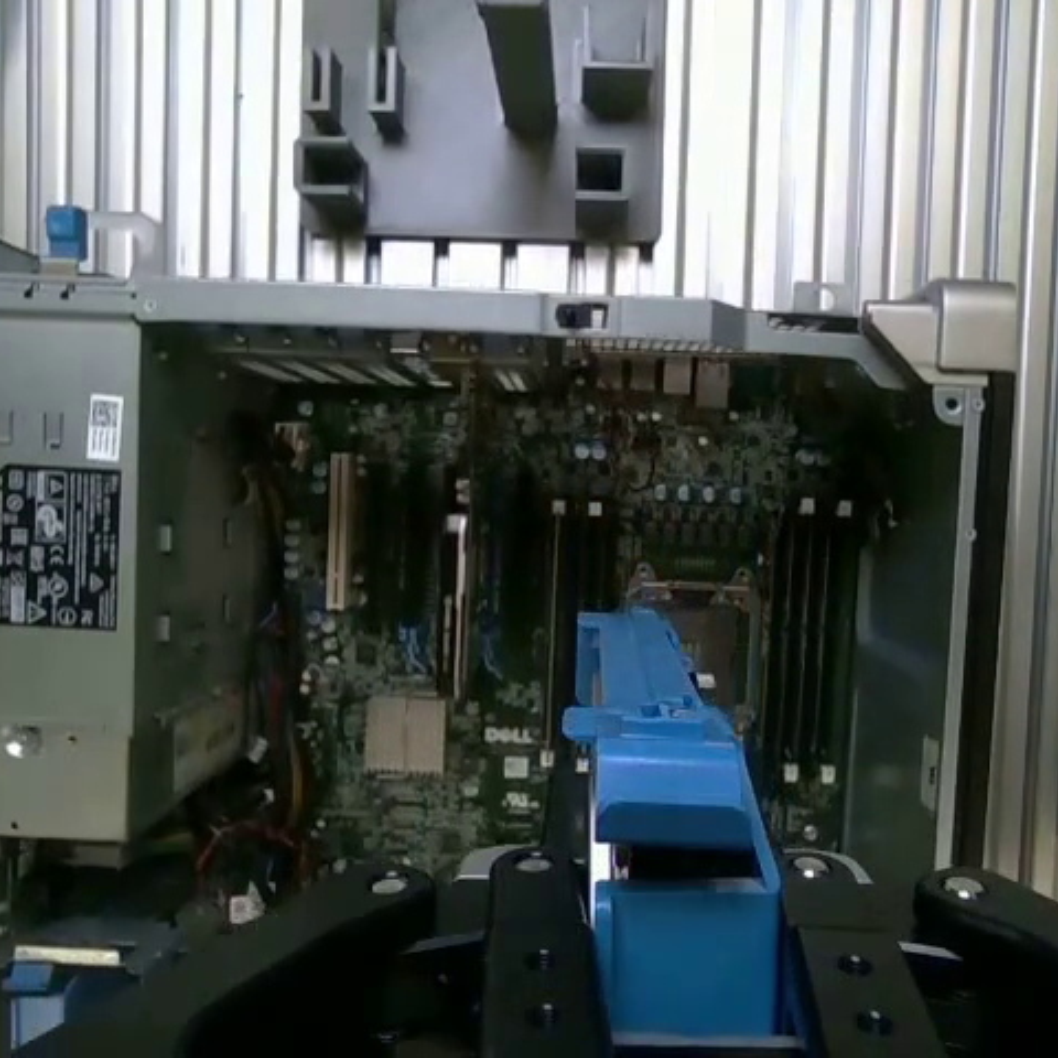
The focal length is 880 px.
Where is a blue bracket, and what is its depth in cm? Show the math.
Pixel: (686, 942)
Endpoints: (595, 836), (758, 811)
Size in pixels = sqrt((758 - 595)**2 + (836 - 811)**2) = 165 px
True size ~ 2.2 cm
Distance = focal length * true size / size in pixels = 880 * 2.2 / 165 = 11.7 cm
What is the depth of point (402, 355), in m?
0.382
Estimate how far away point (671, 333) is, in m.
0.335
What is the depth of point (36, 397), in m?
0.341
